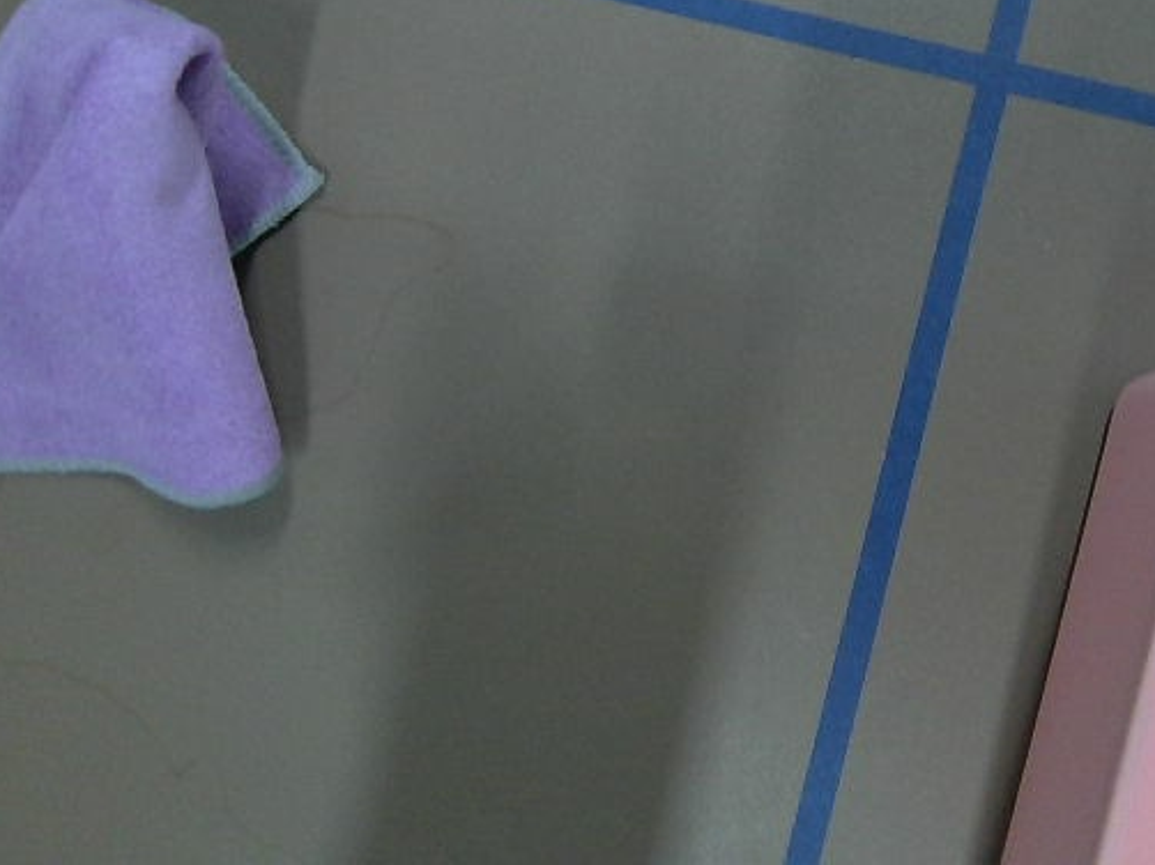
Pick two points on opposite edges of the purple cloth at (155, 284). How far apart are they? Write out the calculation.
True size ≈ 13.9 cm
Edge pixels: (155, 5), (155, 491)
Apparent size = 491 - 5 = 486 px
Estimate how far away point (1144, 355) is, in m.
0.323
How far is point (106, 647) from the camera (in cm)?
33.4
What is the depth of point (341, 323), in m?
0.338
